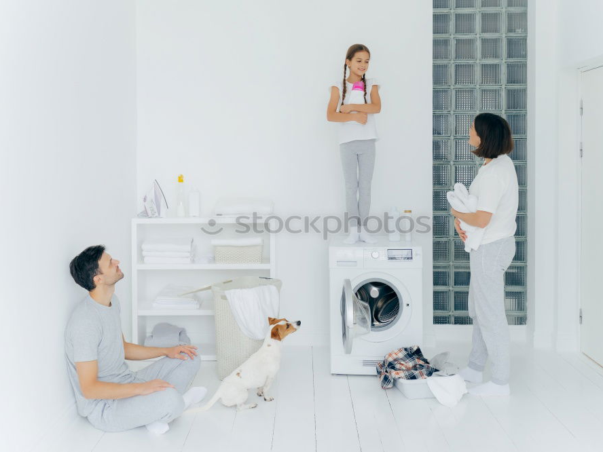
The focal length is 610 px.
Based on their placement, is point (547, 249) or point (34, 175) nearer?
point (34, 175)

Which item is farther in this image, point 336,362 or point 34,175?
point 336,362

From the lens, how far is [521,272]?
402 cm

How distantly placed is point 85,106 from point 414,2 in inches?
85.3

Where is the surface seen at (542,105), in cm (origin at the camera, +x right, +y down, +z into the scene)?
(151, -75, 377)

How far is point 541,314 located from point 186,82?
8.91 feet

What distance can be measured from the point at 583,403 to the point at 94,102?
2.82m

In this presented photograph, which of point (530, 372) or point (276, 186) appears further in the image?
point (276, 186)

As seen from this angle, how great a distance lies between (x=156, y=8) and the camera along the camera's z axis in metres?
3.97

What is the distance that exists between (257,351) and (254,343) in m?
0.20

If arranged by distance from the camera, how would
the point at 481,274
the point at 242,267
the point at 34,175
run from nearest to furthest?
1. the point at 34,175
2. the point at 481,274
3. the point at 242,267

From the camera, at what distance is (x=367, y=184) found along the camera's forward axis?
3654 mm

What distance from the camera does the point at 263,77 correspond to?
3968 millimetres

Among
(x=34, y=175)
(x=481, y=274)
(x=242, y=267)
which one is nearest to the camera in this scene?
(x=34, y=175)

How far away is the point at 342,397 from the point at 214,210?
151 centimetres

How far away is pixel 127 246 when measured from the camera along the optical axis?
12.3 feet

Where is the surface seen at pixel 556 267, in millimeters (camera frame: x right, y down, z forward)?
(1593, 261, 3776)

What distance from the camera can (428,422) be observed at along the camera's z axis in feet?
8.67

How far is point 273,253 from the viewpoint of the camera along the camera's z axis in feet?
12.1

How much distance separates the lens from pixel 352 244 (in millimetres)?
3465

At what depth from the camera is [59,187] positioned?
2628 mm

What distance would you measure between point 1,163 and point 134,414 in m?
1.13

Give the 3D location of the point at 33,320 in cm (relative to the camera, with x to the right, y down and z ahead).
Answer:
(-102, 36, 235)
